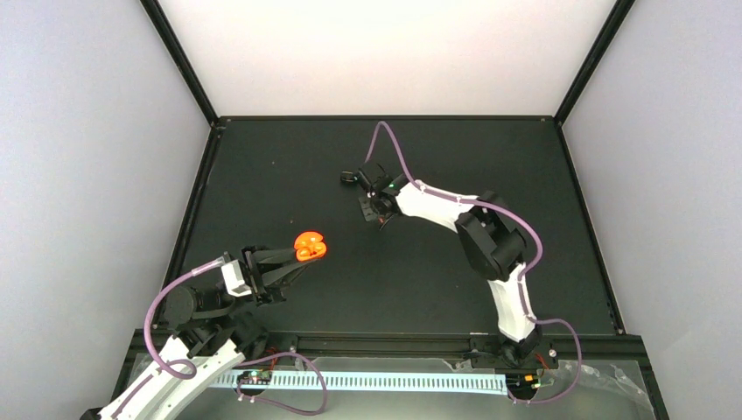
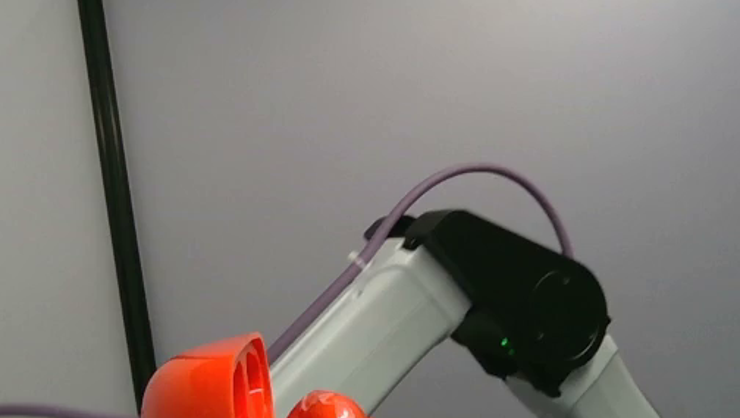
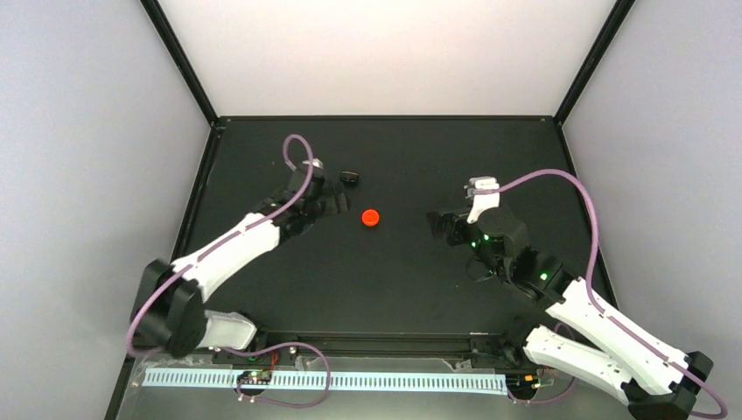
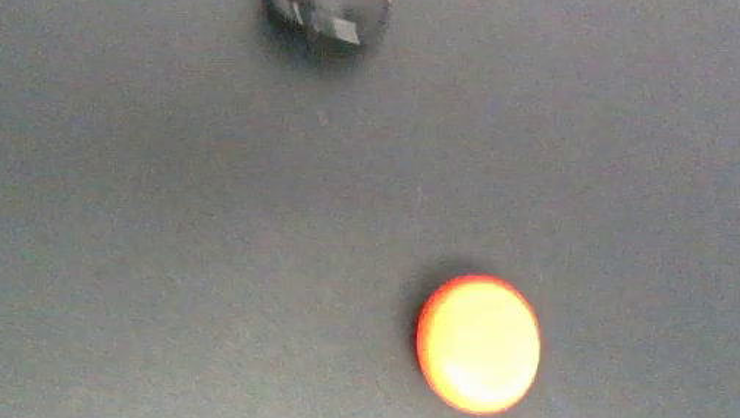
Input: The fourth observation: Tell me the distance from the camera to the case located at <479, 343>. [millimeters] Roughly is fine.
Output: 236 millimeters
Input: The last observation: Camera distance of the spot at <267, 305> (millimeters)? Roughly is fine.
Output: 230 millimeters
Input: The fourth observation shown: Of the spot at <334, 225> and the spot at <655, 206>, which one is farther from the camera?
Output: the spot at <655, 206>
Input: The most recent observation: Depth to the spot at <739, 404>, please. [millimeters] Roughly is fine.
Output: 294 millimeters
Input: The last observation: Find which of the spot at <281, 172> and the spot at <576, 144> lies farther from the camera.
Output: the spot at <576, 144>
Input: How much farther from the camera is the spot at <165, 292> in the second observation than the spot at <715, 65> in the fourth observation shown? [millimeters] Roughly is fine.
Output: 674 millimeters
